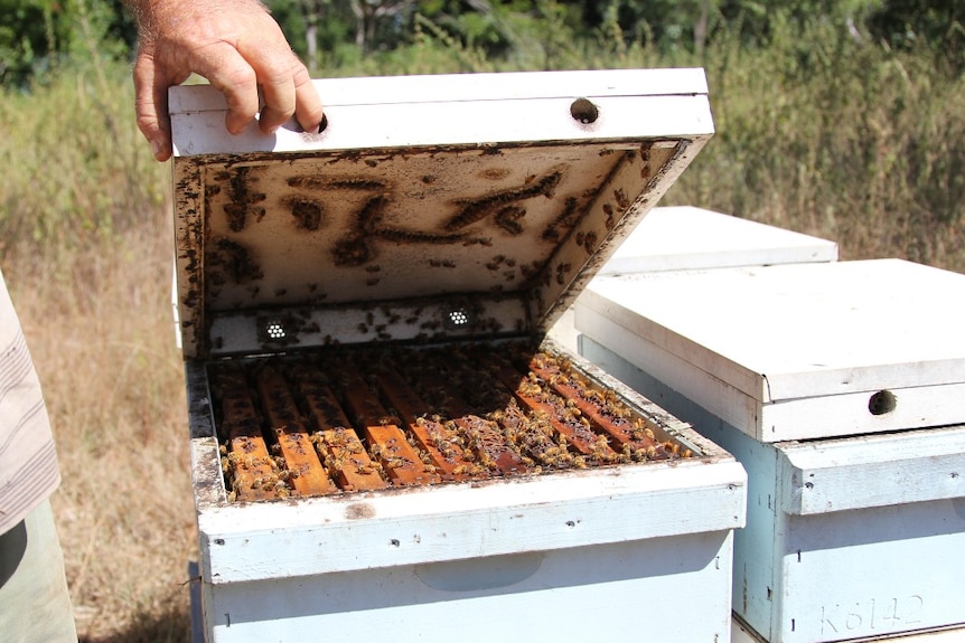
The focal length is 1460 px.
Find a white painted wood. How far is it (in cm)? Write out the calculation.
Position in the image: (467, 520)
Edge pixels: (203, 547), (740, 493)
Span in the image = √((740 − 203)² + (547 − 493)²) = 540 px
Real span ≈ 40.5 cm
Distance from the camera = focal length × real span / span in the image = 1460 × 40.5 / 540 = 109.5 cm
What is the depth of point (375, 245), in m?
1.421
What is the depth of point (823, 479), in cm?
114.7
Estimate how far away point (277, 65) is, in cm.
105.0
